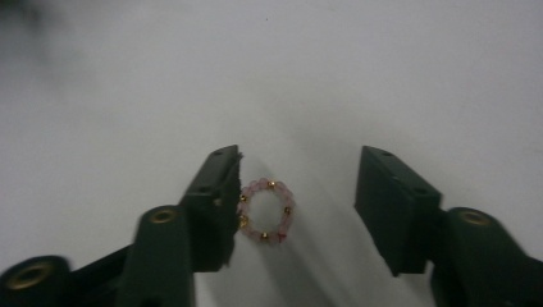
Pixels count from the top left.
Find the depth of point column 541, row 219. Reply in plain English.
4.4 inches from the camera.
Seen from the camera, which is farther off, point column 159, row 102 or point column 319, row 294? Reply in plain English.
Point column 159, row 102.
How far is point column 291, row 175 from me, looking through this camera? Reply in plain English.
5.1 inches, roughly.
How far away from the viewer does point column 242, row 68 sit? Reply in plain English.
Maybe 6.6 inches.
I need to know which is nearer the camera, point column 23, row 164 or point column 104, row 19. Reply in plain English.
That's point column 23, row 164.
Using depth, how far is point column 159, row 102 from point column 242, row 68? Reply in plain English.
2.1 inches or so.
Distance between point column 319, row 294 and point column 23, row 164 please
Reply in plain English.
The distance is about 6.3 inches.
